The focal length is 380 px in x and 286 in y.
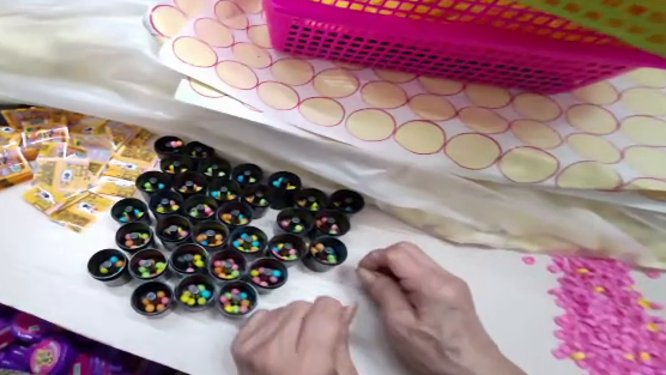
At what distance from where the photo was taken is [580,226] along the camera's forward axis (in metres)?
0.415

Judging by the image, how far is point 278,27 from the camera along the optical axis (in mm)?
303

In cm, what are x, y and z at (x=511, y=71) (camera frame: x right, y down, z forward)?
(14.2, -13.0, 35.4)

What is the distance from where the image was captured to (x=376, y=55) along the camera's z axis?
0.334 metres

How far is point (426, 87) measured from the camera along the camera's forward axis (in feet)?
1.245

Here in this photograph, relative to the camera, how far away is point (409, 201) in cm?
36.8

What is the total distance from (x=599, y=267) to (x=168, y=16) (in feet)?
1.577

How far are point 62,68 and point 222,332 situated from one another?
0.354 m

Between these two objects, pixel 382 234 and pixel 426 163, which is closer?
pixel 426 163

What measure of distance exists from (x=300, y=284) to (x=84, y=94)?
12.51 inches

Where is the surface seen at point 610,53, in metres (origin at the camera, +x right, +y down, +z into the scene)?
(0.192, -0.131, 0.324)

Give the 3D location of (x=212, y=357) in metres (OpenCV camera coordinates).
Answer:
(-0.093, 0.170, 0.299)

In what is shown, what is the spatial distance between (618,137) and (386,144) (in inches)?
7.70

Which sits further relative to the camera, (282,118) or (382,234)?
(382,234)

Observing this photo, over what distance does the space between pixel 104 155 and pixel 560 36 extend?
41.0 cm

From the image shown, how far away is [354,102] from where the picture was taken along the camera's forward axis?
0.350 metres

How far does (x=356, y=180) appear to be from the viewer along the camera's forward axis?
0.348 meters

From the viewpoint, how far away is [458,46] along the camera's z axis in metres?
0.316

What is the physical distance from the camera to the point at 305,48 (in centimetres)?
33.0

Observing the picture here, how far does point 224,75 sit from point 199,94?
3.4 cm
